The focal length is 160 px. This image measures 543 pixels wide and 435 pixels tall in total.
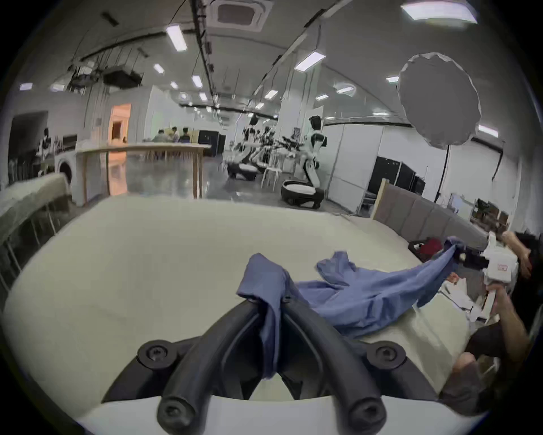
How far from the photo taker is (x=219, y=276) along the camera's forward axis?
39.0 centimetres

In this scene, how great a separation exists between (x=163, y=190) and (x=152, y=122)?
504.6 cm

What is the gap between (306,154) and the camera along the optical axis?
2.250m

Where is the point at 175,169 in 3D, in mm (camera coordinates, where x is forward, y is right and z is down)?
(3929, -2752, -1380)

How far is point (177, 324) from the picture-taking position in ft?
0.763

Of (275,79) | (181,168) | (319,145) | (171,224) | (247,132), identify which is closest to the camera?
(171,224)

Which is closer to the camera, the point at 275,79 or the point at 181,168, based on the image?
the point at 181,168

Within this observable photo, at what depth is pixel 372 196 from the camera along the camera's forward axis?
3.627 meters

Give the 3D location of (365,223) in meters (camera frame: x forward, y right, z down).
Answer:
(1.103, 0.719, 0.042)

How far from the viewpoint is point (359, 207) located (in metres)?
2.716

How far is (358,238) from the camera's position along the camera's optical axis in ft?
2.668

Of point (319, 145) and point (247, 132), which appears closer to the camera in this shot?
point (319, 145)

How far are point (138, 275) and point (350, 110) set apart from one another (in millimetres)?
10038

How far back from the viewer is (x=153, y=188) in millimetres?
2310

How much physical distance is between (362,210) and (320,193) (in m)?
1.759

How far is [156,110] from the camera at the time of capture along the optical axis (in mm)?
4537

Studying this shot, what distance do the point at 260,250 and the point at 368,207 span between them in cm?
418.0

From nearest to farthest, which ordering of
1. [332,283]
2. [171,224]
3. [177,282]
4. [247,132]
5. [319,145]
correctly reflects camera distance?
[177,282] → [332,283] → [171,224] → [319,145] → [247,132]

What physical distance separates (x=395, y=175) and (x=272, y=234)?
423.4 cm

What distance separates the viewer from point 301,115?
509.9 centimetres

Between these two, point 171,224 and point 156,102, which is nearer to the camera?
point 171,224

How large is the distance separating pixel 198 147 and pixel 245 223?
3.724ft

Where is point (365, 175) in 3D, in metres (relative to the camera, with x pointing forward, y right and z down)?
(2.534, 1.706, -0.764)
